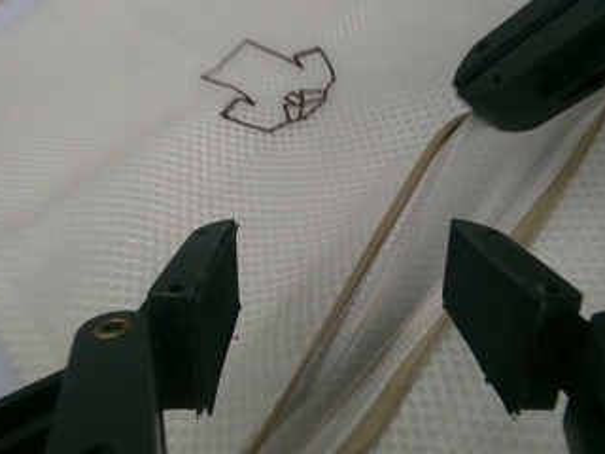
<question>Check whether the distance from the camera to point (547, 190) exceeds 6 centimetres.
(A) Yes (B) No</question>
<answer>A</answer>
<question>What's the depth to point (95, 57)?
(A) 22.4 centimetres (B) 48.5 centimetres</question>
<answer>A</answer>
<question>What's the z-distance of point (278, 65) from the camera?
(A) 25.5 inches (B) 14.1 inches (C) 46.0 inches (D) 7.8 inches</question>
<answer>D</answer>
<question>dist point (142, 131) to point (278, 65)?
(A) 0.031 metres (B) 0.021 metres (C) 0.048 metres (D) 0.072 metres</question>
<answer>D</answer>
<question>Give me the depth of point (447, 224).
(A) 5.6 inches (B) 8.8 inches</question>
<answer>A</answer>
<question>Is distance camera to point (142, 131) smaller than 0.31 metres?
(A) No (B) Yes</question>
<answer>B</answer>
